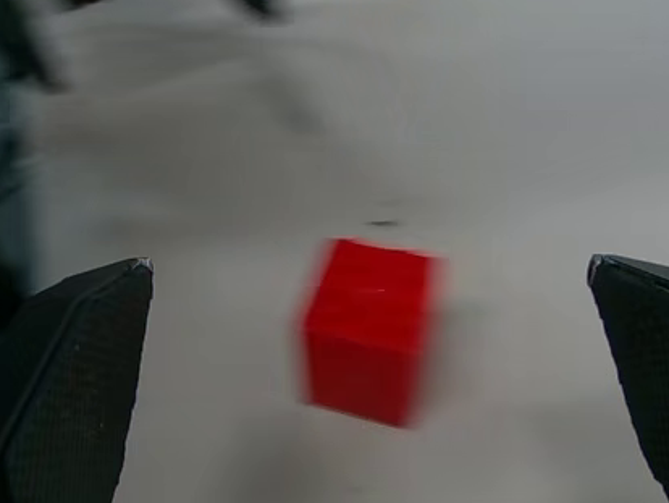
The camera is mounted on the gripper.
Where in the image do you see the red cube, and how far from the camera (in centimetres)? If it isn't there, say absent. 366,327, 15 centimetres
